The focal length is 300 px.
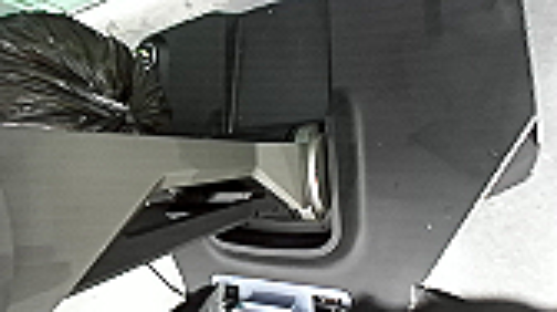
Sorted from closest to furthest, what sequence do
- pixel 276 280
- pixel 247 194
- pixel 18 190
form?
pixel 18 190 → pixel 247 194 → pixel 276 280

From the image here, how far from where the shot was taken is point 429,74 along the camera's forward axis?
0.370 meters

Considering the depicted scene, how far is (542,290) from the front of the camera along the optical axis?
0.560 metres

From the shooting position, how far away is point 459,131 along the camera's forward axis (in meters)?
0.352

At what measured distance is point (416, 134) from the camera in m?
0.365

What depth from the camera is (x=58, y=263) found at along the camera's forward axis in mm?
122

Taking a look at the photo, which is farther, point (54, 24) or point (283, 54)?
point (283, 54)

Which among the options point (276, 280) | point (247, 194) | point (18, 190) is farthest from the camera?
point (276, 280)

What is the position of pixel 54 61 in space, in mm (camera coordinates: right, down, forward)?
(-210, -89, 282)

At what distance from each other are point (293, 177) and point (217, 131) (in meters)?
0.227

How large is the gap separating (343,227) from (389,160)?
0.100 meters

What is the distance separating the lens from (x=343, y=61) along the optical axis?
0.407 metres

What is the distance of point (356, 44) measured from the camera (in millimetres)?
405

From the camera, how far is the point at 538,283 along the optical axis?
56.2 centimetres

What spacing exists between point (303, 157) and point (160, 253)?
190 mm

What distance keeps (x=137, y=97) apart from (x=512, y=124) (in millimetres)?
441

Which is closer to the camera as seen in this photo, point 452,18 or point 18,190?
point 18,190

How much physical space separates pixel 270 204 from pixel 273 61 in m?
0.278

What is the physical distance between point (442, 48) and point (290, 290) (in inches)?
14.85

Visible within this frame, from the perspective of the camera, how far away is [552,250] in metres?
0.556

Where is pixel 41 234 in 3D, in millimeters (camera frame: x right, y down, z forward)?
(-93, 31, 117)

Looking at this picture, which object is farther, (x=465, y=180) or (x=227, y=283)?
(x=227, y=283)

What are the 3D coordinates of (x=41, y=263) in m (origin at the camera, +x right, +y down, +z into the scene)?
(-0.093, 0.042, 0.117)
